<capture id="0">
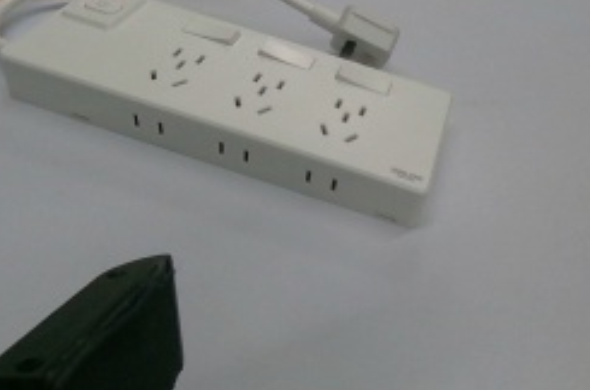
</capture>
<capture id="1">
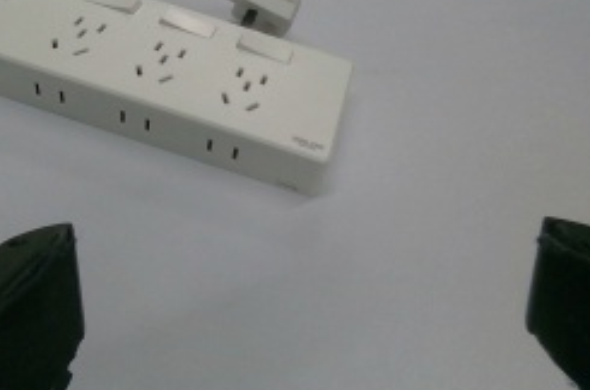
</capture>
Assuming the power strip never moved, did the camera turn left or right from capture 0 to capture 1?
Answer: right
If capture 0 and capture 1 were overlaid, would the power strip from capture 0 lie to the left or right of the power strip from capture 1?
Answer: right
